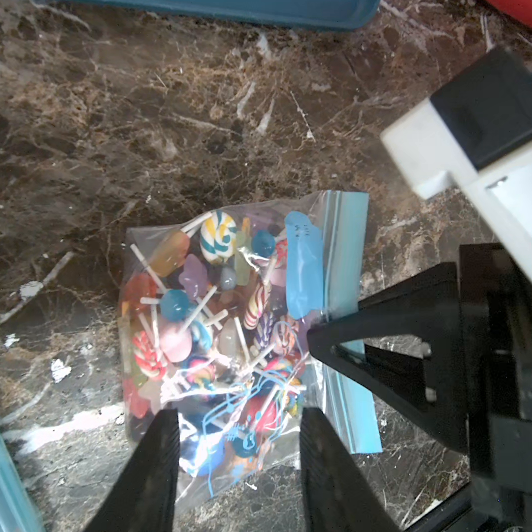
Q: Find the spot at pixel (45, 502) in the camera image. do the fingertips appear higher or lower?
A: higher
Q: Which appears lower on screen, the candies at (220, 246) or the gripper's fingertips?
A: the gripper's fingertips
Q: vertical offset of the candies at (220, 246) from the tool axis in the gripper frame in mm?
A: up: 8 mm
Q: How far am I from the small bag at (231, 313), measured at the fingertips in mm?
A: 80 mm
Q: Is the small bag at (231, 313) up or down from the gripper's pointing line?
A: down
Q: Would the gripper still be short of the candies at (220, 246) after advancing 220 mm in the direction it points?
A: no
